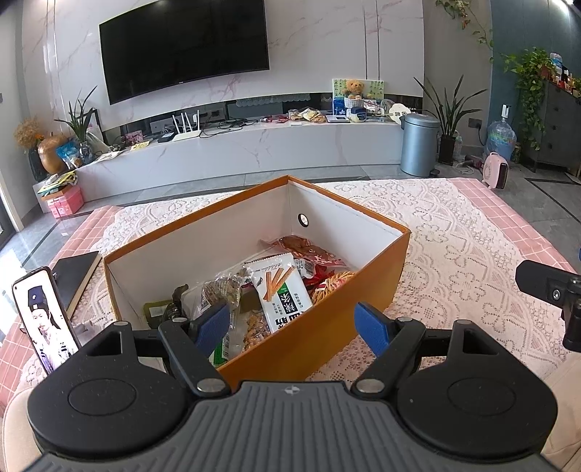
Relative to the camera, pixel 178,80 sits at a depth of 5 ft.
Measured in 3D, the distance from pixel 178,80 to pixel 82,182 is 3 ft.
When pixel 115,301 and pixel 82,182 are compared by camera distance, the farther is pixel 82,182.
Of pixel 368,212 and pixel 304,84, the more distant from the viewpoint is pixel 304,84.
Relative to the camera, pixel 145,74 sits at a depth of 4 ft.
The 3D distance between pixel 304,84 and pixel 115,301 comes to 6 ft.
